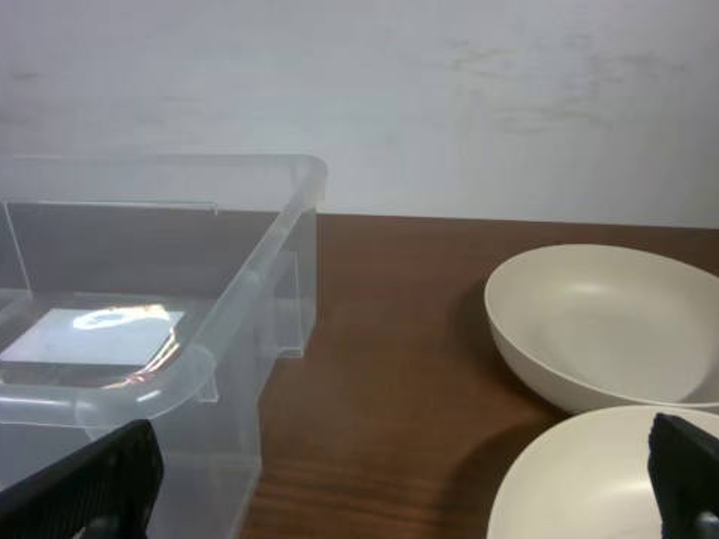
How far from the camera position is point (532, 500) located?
23.3cm

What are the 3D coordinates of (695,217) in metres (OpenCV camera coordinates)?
(0.406, -0.062, 0.556)

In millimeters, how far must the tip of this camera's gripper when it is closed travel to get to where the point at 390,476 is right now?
213

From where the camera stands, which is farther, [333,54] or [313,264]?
[333,54]

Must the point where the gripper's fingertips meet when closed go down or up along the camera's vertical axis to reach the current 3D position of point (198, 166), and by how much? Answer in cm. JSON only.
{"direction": "up", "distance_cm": 11.7}

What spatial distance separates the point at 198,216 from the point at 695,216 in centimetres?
55.8

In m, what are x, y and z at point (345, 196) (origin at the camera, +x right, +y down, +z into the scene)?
(-0.017, -0.093, 0.627)

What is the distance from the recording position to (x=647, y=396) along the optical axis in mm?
329

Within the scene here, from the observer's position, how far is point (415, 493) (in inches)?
10.89

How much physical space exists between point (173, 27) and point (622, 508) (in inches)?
24.62

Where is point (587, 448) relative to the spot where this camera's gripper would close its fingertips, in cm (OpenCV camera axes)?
(11.5, 6.0, 15.4)

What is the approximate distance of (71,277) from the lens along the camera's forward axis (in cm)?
47.2

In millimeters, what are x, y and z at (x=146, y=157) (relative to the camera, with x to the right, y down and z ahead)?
(-171, -90, 401)

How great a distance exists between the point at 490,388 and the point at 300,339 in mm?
149

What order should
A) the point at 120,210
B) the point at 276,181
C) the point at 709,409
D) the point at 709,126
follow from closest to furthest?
the point at 709,409, the point at 276,181, the point at 120,210, the point at 709,126

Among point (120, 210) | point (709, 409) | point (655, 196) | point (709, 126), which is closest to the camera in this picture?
point (709, 409)

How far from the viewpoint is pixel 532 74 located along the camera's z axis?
0.520 metres

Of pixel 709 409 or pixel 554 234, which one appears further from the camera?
pixel 554 234

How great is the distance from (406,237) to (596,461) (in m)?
0.355

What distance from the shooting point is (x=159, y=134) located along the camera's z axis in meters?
0.631

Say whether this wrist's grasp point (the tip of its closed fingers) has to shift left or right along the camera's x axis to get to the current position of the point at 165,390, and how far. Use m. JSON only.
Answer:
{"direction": "left", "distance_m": 0.070}

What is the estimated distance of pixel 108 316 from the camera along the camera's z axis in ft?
1.444

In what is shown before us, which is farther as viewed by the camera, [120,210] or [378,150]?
[378,150]

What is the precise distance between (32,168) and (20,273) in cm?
11.6

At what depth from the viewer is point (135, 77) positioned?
603 millimetres

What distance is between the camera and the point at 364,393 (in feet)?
1.145

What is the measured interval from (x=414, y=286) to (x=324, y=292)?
0.286ft
